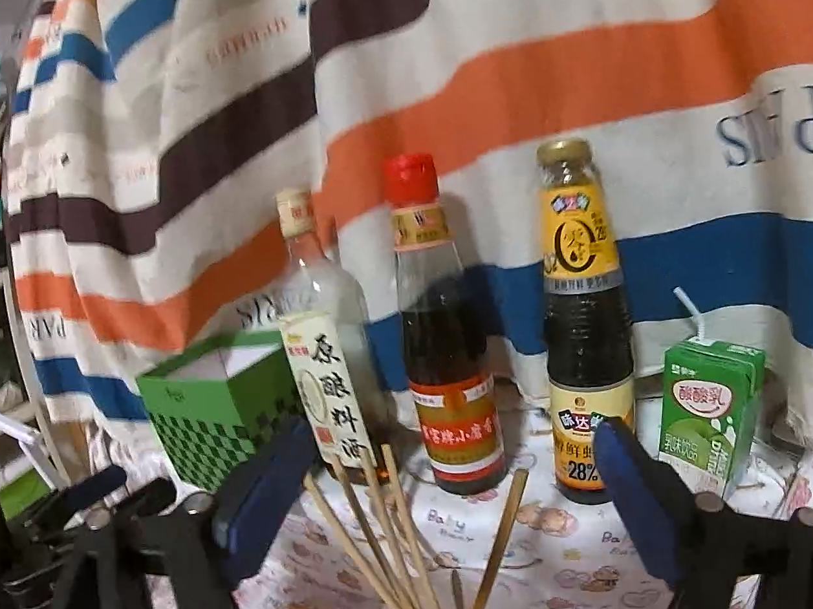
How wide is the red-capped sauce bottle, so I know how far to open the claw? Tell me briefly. It measures about 5.3 centimetres.
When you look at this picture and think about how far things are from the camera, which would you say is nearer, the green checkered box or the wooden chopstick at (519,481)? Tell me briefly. The wooden chopstick is nearer.
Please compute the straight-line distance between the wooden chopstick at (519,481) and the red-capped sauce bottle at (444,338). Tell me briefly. Estimated: 11.2 centimetres.
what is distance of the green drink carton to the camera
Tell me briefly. The green drink carton sits about 20.3 centimetres away.
